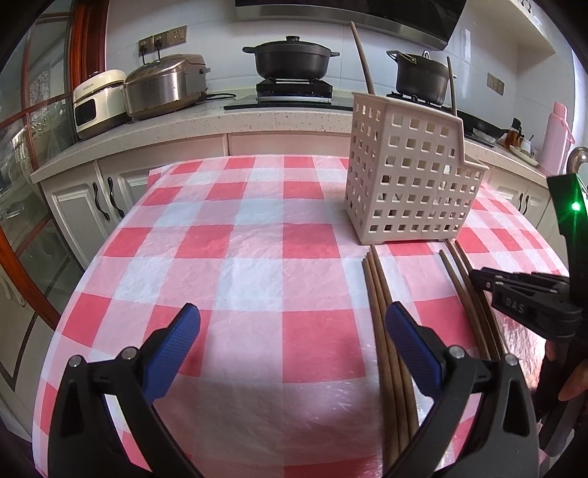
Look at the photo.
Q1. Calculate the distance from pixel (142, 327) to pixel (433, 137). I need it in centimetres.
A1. Around 29.5 cm.

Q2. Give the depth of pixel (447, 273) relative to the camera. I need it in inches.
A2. Around 7.9 in.

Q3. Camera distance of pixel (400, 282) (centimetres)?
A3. Around 19.3 cm.

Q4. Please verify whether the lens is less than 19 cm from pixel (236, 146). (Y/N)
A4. N.

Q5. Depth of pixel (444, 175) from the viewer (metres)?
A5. Around 0.179 m.

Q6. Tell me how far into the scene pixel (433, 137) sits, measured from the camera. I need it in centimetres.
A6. Around 15.4 cm.

